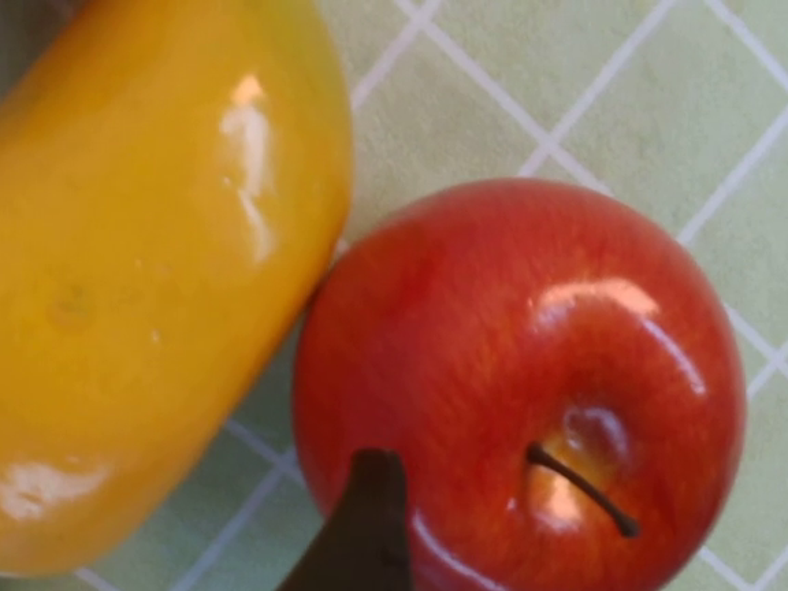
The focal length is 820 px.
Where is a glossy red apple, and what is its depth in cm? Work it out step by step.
Pixel: (523, 397)
Endpoints: (356, 244), (693, 555)
Span in the image = sqrt((693 - 356)**2 + (555 - 244)**2) = 459 px
True span ~ 7.8 cm
Distance = focal length * true span / span in the image = 820 * 7.8 / 459 = 13.9 cm
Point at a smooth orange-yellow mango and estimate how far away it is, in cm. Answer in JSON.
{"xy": [104, 275], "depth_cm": 12.7}
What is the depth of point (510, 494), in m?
0.132
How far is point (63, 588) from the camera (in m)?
0.190
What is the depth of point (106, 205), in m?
0.126
